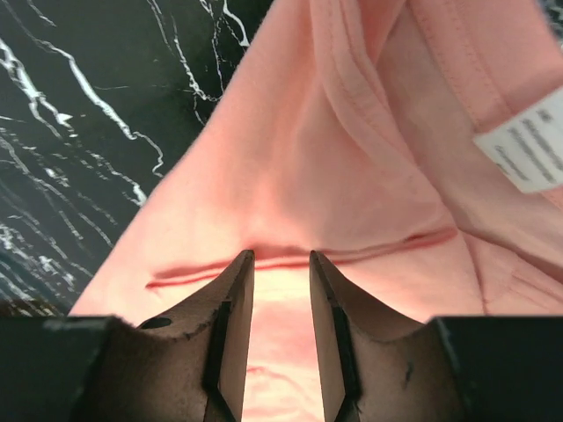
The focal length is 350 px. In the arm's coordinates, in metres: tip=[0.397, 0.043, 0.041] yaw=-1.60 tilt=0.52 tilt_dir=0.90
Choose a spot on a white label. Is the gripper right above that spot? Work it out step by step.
White label: at (524, 147)
Spot straight below the gripper: (291, 244)
Offset right in the picture ~ 0.077 m
Offset up in the picture ~ 0.054 m
Picture right, in the arm's axes = (cos(yaw), sin(yaw)) = (cos(-1.60), sin(-1.60)) = (-0.029, -1.000)
Picture up, in the arm's axes = (-sin(yaw), cos(yaw)) = (1.000, -0.029)
Move = offset right * picture right + offset up * picture up = 0.077 * (-0.029, -1.000) + 0.054 * (1.000, -0.029) = (0.052, -0.079) m
Target = tip + move = (0.397, 0.043) + (0.052, -0.079) = (0.449, -0.036) m
Distance to move = sqrt(0.052**2 + (-0.079)**2) = 0.095 m
Lined up (within 0.02 m)? 0.095 >= 0.02, so no
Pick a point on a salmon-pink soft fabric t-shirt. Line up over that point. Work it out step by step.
Salmon-pink soft fabric t-shirt: at (335, 149)
Spot straight below the gripper: (291, 244)
Offset right in the picture ~ 0.016 m
Offset up in the picture ~ 0.047 m
Picture right, in the arm's axes = (cos(yaw), sin(yaw)) = (cos(-1.60), sin(-1.60)) = (-0.029, -1.000)
Picture up, in the arm's axes = (-sin(yaw), cos(yaw)) = (1.000, -0.029)
Move = offset right * picture right + offset up * picture up = 0.016 * (-0.029, -1.000) + 0.047 * (1.000, -0.029) = (0.047, -0.017) m
Target = tip + move = (0.397, 0.043) + (0.047, -0.017) = (0.444, 0.026) m
Distance to move = sqrt(0.047**2 + (-0.017)**2) = 0.050 m
Already lined up (within 0.02 m)? 0.050 >= 0.02, so no
